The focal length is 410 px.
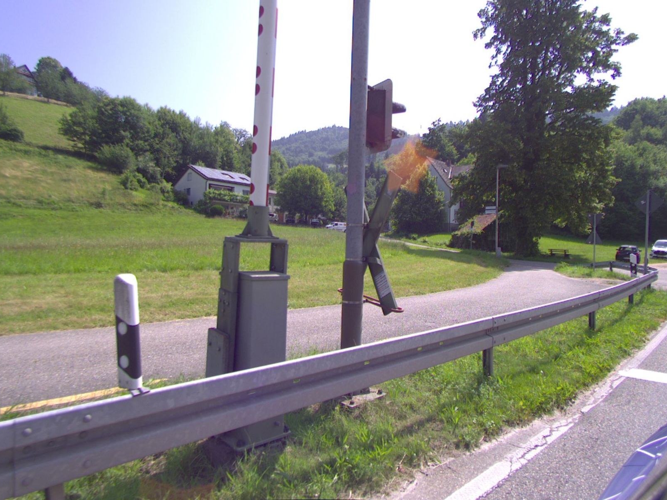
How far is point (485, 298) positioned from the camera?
10.1 metres

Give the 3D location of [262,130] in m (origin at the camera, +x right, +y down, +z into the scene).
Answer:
(-0.51, -0.83, 2.95)

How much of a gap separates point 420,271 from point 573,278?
294 inches

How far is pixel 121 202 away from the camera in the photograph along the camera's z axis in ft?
191

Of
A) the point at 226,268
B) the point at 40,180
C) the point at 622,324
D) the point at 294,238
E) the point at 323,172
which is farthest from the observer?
the point at 323,172

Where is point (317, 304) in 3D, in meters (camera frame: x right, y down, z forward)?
(-0.33, 1.05, 8.28)

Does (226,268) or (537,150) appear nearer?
(226,268)

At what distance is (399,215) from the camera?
245ft

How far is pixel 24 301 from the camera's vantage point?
21.6 ft

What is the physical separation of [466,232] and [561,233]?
29.4m

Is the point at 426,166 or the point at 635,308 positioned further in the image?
the point at 426,166

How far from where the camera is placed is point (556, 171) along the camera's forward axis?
115 feet

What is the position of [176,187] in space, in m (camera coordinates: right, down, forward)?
(-29.83, -11.35, 77.22)

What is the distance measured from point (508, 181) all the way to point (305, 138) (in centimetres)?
4066

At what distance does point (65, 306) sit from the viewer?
655 cm

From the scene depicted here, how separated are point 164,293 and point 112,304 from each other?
119 cm

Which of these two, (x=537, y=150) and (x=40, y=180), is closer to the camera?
(x=537, y=150)

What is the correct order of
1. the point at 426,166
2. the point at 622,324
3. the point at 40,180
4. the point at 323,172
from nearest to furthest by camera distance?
the point at 622,324 → the point at 40,180 → the point at 426,166 → the point at 323,172

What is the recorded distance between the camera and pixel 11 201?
1856 inches

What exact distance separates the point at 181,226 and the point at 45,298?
4965 cm

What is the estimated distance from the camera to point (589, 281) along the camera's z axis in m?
16.6

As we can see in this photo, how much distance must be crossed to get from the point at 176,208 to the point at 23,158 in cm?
2691

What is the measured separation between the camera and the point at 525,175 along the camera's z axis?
1394 inches
